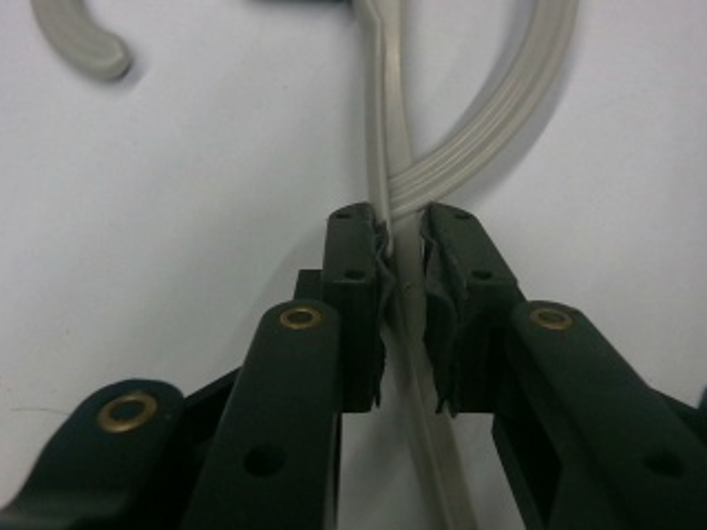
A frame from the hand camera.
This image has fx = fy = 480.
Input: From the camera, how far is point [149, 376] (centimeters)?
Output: 11.1 cm
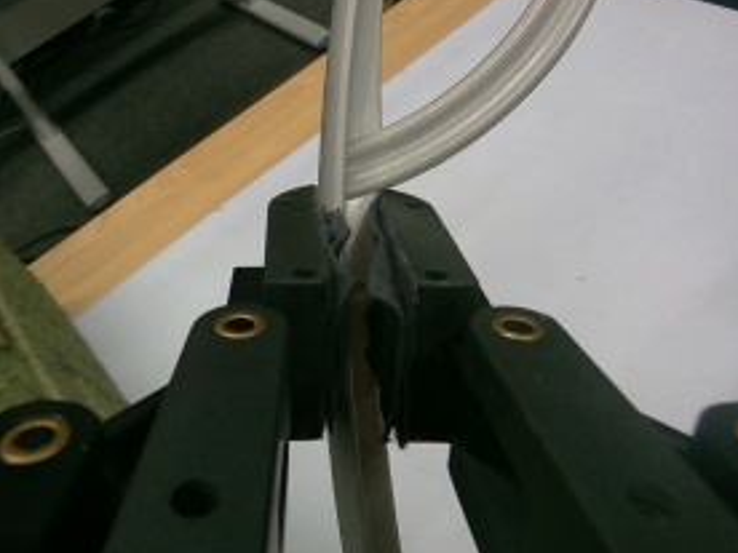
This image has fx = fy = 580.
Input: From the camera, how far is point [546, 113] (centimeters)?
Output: 45.7 cm
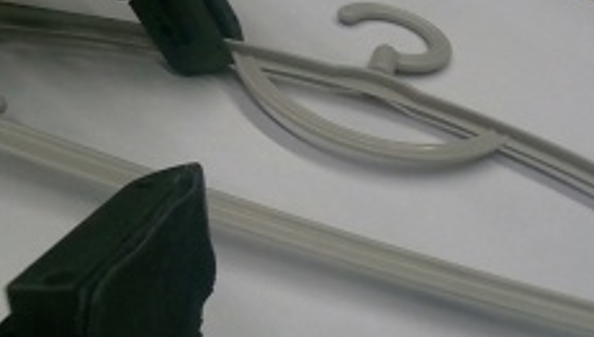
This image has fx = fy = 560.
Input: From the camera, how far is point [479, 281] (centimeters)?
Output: 17.9 cm
